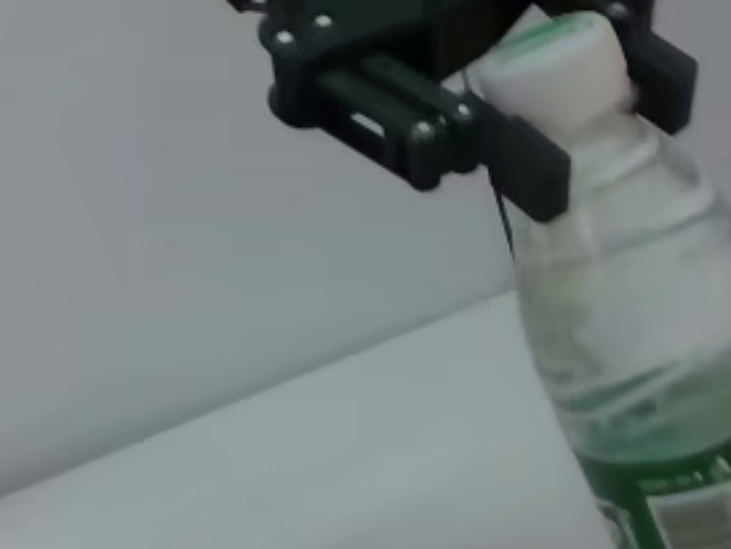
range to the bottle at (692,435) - 37.9 centimetres.
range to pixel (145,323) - 97.1 centimetres.
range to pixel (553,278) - 38.5 centimetres.
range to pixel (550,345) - 39.2 centimetres.
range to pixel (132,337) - 96.8 centimetres.
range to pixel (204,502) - 80.7 centimetres.
